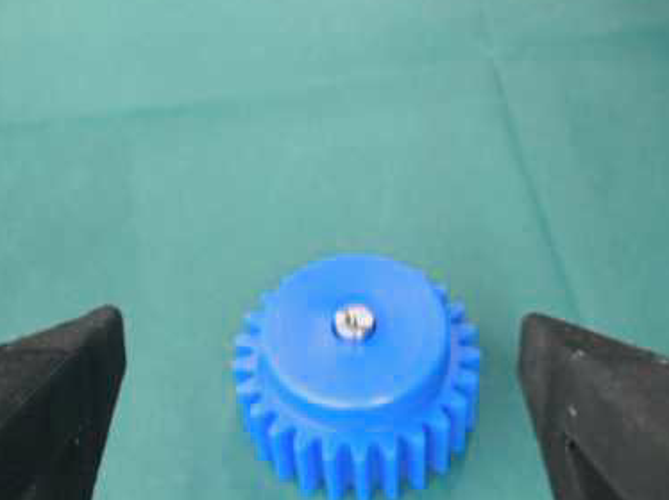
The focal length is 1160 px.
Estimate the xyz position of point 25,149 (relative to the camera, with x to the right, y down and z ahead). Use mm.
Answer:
(-127, -41, 479)

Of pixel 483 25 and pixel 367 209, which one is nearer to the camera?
pixel 367 209

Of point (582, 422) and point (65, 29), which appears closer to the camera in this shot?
point (582, 422)

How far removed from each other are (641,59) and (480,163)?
91mm

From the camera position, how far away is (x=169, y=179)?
0.465 metres

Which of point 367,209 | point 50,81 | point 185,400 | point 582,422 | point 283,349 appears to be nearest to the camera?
point 582,422

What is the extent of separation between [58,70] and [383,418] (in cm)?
24.5

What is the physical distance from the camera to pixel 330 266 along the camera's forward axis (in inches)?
14.88

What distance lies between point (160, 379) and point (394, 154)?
0.134 metres

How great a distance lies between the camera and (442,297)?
386 millimetres

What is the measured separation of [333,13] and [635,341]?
20.9 cm

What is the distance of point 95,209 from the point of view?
0.456 meters

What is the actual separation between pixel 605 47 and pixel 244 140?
0.523ft

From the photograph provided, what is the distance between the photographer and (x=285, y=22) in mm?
520

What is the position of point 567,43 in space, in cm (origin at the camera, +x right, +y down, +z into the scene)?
(10.0, -8.8, 50.3)

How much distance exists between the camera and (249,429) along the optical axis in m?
0.374

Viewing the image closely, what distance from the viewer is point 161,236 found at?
44.6 centimetres

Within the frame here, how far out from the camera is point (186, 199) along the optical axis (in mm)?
458

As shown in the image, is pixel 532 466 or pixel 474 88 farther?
pixel 474 88

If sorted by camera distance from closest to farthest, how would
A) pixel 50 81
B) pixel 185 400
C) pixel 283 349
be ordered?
pixel 283 349
pixel 185 400
pixel 50 81

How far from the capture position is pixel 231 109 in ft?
1.600

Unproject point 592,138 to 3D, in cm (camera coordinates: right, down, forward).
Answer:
(10.3, -4.5, 46.7)

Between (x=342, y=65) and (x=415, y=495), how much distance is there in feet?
0.673
